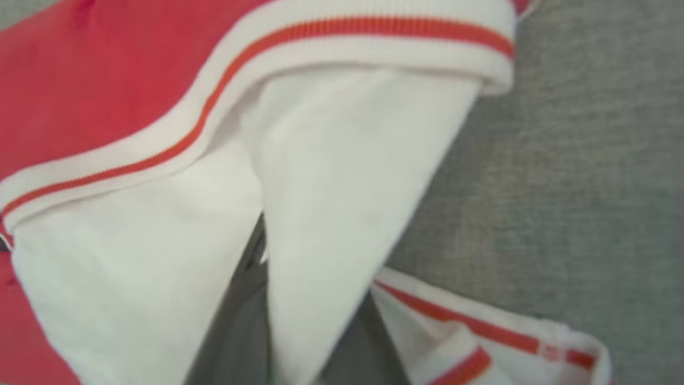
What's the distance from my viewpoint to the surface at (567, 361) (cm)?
9.1
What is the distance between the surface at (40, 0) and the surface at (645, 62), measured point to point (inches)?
8.4
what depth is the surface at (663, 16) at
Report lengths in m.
0.084
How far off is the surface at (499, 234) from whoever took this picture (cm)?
9.5
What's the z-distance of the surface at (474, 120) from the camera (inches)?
3.7
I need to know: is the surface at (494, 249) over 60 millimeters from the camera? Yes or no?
Yes.
